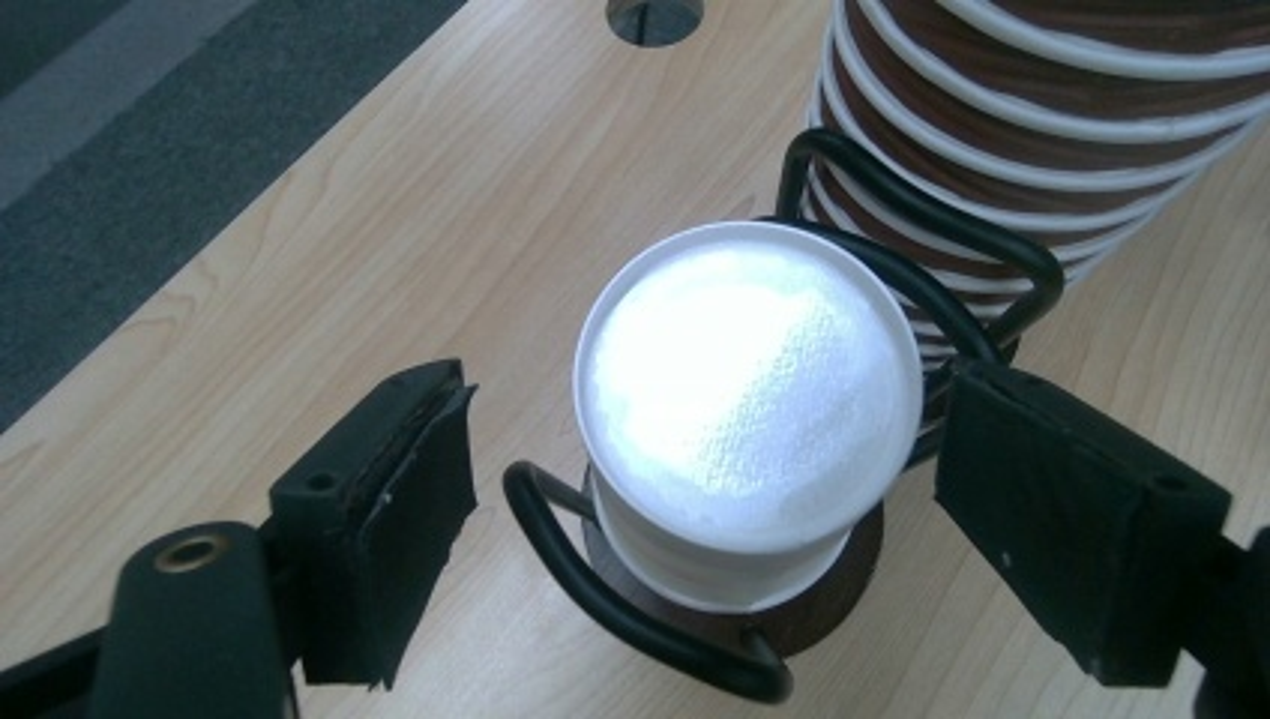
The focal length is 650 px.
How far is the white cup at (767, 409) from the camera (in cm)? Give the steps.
Real span ≈ 5.5 cm
Edge pixels: (587, 446), (922, 379)
Apparent span = √((922 − 587)² + (446 − 379)²) = 342 px
Depth = focal length × real span / apparent span = 650 × 5.5 / 342 = 10.5 cm
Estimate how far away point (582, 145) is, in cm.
30.0
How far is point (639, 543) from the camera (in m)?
0.118
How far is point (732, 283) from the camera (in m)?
0.114
